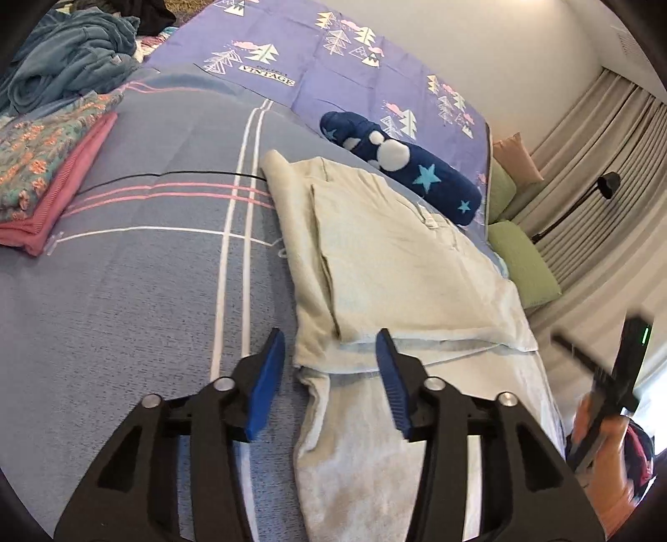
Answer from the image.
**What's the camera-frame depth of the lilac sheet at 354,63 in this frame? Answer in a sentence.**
The distance between the lens and the lilac sheet at 354,63 is 73.3 cm.

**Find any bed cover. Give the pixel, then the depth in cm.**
159,259, 11.8 cm

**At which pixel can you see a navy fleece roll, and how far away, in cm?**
400,167, 44.0 cm

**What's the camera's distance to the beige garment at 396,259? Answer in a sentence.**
From the look of it, the beige garment at 396,259 is 21.2 cm from the camera.

